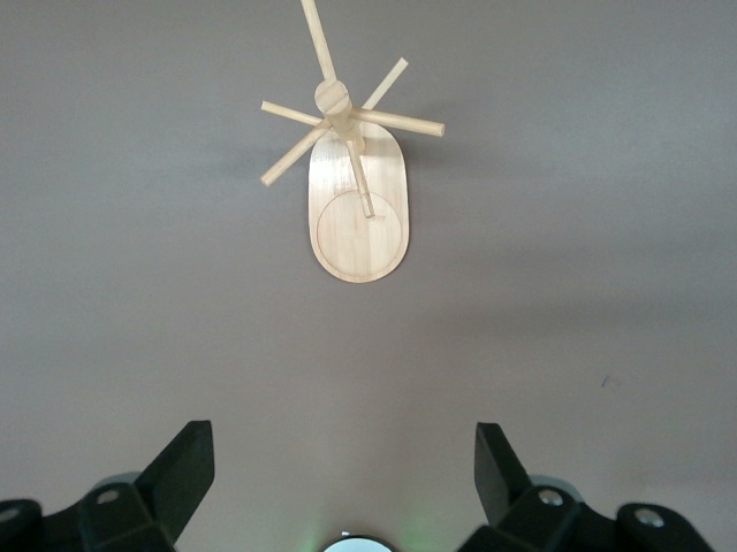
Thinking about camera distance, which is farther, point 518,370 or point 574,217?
point 518,370

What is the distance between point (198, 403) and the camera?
679mm

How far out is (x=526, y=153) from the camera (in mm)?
605

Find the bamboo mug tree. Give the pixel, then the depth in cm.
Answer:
(358,191), 60.9 cm

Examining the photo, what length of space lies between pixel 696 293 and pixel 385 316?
1.463 ft

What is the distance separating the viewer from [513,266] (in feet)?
2.074

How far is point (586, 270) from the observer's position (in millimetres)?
631

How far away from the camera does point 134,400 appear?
681 mm

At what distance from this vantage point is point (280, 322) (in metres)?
0.654

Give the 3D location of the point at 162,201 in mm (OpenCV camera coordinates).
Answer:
(-295, -112, 627)

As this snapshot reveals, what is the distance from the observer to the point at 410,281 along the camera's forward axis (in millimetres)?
639

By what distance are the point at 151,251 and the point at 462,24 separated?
0.528m

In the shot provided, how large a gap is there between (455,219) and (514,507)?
0.542 m

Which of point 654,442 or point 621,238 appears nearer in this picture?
point 621,238

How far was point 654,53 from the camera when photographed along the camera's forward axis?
0.579 m

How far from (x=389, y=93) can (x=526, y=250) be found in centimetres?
28.6

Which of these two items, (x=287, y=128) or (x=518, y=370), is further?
(x=518, y=370)

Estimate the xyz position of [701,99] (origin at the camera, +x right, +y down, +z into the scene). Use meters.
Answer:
(0.438, -0.241, 0.588)
